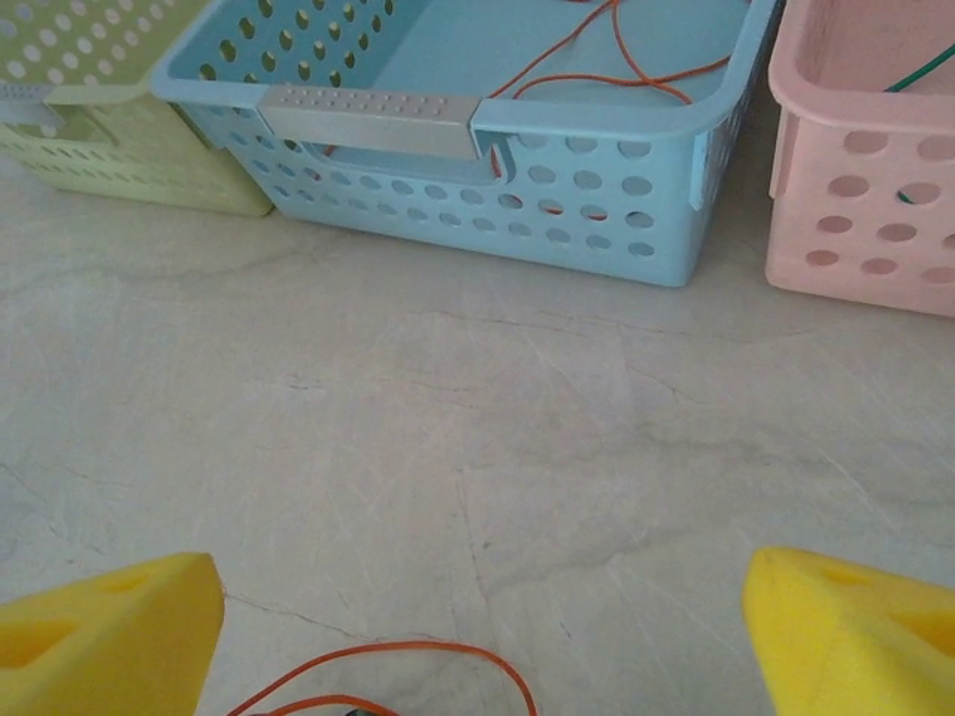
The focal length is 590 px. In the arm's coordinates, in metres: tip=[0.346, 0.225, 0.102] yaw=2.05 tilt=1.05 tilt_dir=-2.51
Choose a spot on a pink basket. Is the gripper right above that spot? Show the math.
Pink basket: at (863, 178)
Where the gripper would land: (559, 646)
Gap right in the picture ~ 0.092 m
Gap up in the picture ~ 0.093 m
Picture right, in the arm's axes = (cos(yaw), sin(yaw)) = (cos(2.05), sin(2.05)) = (-0.461, 0.887)
Picture up, in the arm's axes = (-sin(yaw), cos(yaw)) = (-0.887, -0.461)
Move = gap right * picture right + gap up * picture up = 0.092 * (-0.461, 0.887) + 0.093 * (-0.887, -0.461) = (-0.125, 0.039) m
Target = tip + move = (0.346, 0.225) + (-0.125, 0.039) = (0.221, 0.264) m
Length of the move = sqrt((-0.125)**2 + 0.039**2) = 0.131 m
Lined up (within 0.02 m)? 0.131 >= 0.02, so no
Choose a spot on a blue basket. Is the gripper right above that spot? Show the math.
Blue basket: at (349, 105)
Where the gripper would land: (559, 646)
Gap right in the picture ~ -0.038 m
Gap up in the picture ~ 0.137 m
Picture right, in the arm's axes = (cos(yaw), sin(yaw)) = (cos(2.05), sin(2.05)) = (-0.461, 0.887)
Picture up, in the arm's axes = (-sin(yaw), cos(yaw)) = (-0.887, -0.461)
Move = gap right * picture right + gap up * picture up = -0.038 * (-0.461, 0.887) + 0.137 * (-0.887, -0.461) = (-0.104, -0.097) m
Target = tip + move = (0.346, 0.225) + (-0.104, -0.097) = (0.242, 0.128) m
Length of the move = sqrt((-0.104)**2 + (-0.097)**2) = 0.142 m
Lined up (within 0.02 m)? 0.142 >= 0.02, so no
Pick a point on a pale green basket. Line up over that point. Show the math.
Pale green basket: at (84, 126)
Where the gripper would land: (559, 646)
Gap right in the picture ~ -0.191 m
Gap up in the picture ~ 0.214 m
Picture right, in the arm's axes = (cos(yaw), sin(yaw)) = (cos(2.05), sin(2.05)) = (-0.461, 0.887)
Picture up, in the arm's axes = (-sin(yaw), cos(yaw)) = (-0.887, -0.461)
Move = gap right * picture right + gap up * picture up = -0.191 * (-0.461, 0.887) + 0.214 * (-0.887, -0.461) = (-0.102, -0.268) m
Target = tip + move = (0.346, 0.225) + (-0.102, -0.268) = (0.244, -0.043) m
Length of the move = sqrt((-0.102)**2 + (-0.268)**2) = 0.287 m
Lined up before moving (within 0.02 m)? 0.287 >= 0.02, so no
